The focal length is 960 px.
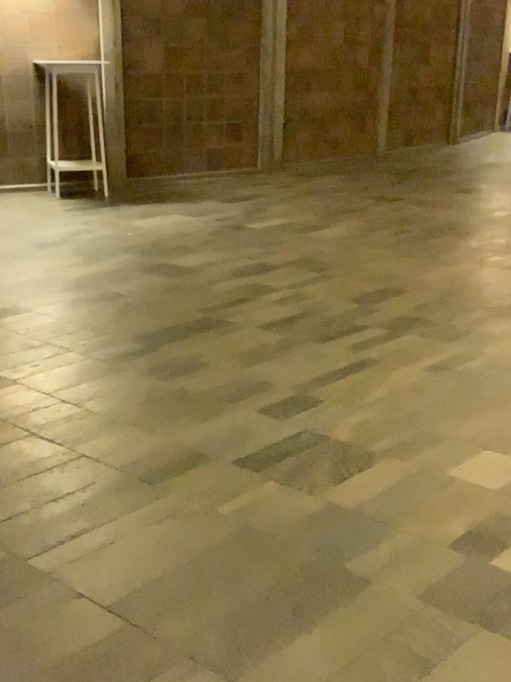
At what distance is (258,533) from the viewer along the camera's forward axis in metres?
2.91

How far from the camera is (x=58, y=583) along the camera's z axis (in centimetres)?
262

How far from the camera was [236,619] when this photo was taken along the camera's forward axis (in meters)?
2.47

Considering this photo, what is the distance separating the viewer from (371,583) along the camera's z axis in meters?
2.64

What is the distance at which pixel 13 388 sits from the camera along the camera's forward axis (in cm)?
407

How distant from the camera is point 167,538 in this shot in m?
2.87

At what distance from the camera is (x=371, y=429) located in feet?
12.1

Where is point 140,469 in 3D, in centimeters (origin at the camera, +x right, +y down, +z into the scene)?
(-40, 45, 332)

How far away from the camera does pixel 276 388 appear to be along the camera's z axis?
4.12 metres

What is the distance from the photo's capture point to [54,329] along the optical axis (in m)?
4.90
